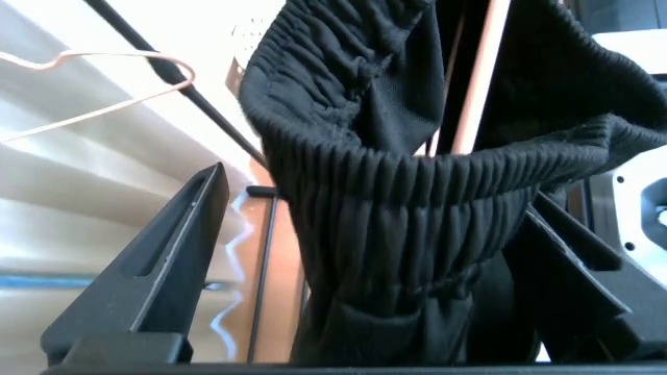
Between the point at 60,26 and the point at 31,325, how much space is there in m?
0.513

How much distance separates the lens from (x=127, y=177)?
2.366 feet

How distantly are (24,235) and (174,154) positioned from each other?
421mm

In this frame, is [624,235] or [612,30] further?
[612,30]

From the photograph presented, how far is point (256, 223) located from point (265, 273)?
7.83 inches

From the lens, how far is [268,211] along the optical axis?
133.2 centimetres

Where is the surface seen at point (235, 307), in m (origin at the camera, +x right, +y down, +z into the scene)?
(-0.358, 0.447, 1.253)

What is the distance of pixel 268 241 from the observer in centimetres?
129.4

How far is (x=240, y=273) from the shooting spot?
1.281m

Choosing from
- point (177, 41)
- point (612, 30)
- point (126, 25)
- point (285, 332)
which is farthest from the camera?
point (285, 332)

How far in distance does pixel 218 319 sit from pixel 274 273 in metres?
0.255

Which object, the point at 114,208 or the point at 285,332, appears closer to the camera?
the point at 114,208

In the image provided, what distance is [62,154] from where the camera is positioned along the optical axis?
57.1 centimetres

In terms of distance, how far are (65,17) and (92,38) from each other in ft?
0.230

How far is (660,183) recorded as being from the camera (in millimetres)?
315

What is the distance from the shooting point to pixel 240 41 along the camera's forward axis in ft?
4.109

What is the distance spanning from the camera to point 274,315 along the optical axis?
3.985 feet

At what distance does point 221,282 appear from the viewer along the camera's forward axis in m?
1.140

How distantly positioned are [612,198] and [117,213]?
0.857 metres

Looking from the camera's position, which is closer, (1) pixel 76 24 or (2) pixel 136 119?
(1) pixel 76 24

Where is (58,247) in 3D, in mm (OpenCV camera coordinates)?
(-481, 106, 591)

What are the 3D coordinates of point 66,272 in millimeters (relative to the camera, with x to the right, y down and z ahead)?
(-475, 152, 599)

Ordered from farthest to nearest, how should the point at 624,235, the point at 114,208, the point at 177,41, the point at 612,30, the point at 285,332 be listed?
the point at 285,332
the point at 177,41
the point at 114,208
the point at 612,30
the point at 624,235
